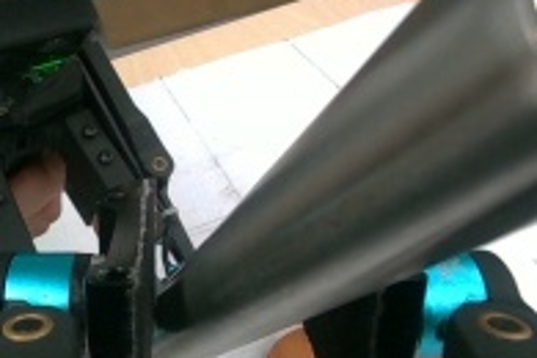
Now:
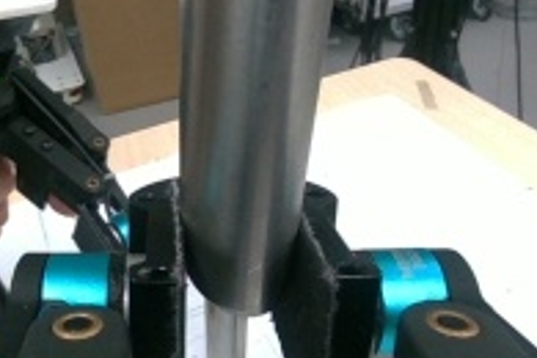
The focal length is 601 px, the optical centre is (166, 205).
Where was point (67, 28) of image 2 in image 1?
out of view
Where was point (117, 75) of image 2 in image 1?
[123, 8]
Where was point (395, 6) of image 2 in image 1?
out of view
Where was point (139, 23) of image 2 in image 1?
out of view
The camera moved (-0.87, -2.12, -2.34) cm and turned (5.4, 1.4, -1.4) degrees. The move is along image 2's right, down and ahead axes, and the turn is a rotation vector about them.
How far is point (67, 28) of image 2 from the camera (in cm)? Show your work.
In image 1: out of view, so can't triangulate
Estimated depth ≈ 247.5 cm
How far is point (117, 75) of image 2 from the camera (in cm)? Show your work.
In image 1: (123, 8)
Lens distortion: small
Corrected for the turn = (123, 8) rotated by (-5.4, -1.4, 1.4) degrees = (114, 68)
Shift in y = 68 − 75 = -7 px, too small to triangulate
Estimated depth ≈ 197.1 cm
